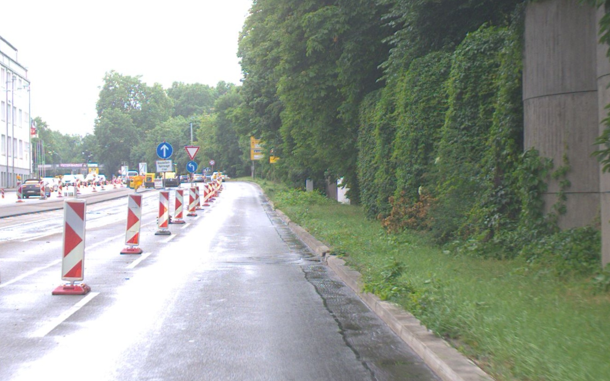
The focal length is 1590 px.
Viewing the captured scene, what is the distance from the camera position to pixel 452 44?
38643mm

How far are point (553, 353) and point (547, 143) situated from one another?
14401 millimetres

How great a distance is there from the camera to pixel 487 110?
32.2m

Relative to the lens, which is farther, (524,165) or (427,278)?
(524,165)

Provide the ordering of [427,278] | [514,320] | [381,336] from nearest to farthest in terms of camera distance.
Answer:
[514,320]
[381,336]
[427,278]

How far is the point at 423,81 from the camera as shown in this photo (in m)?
37.4

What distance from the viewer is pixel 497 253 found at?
24.9 meters

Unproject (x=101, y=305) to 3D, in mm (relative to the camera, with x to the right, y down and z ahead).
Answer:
(-2434, 1369, 18974)

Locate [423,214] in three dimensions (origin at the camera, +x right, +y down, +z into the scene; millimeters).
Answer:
(2740, 555, 37101)

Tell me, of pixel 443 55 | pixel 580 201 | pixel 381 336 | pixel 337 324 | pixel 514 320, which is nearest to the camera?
pixel 514 320

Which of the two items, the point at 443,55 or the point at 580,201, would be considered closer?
the point at 580,201

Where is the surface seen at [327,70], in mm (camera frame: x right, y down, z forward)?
(731, -3873, 51573)

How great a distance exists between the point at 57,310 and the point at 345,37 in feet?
102

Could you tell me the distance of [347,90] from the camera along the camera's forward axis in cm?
5273

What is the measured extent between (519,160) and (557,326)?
13894 millimetres

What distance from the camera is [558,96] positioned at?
24891 mm

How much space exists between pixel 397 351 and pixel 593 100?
11.0 m

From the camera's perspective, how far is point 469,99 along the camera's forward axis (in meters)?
32.6

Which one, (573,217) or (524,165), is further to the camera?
(524,165)

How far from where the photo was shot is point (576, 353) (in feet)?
36.2

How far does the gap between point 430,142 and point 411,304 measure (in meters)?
19.8

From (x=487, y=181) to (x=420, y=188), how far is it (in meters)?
9.12

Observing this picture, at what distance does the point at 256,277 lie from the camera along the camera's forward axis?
24.9m
